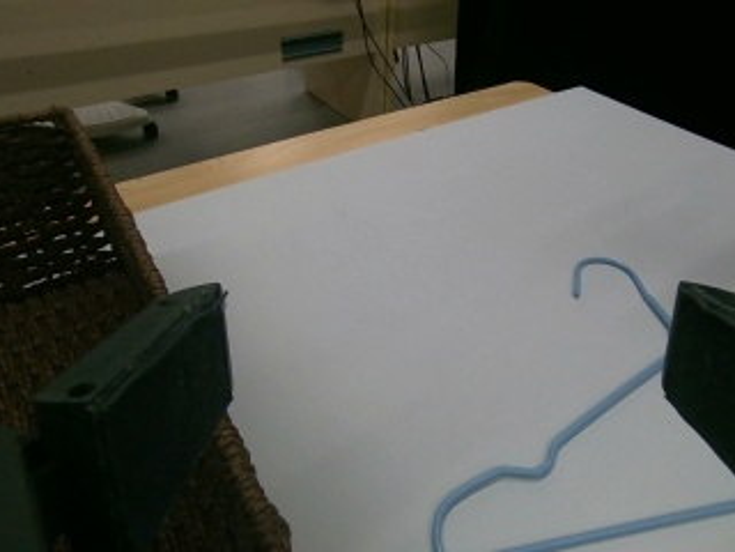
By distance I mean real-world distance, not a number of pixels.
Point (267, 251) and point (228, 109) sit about 169cm from each other.
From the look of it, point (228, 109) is 189cm from the camera.
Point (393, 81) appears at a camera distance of 166cm.
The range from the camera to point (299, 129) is 178cm.
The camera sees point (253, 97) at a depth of 199cm.
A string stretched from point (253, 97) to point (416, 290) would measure 185cm.
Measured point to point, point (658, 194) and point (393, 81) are 134cm apart.
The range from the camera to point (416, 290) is 35cm.
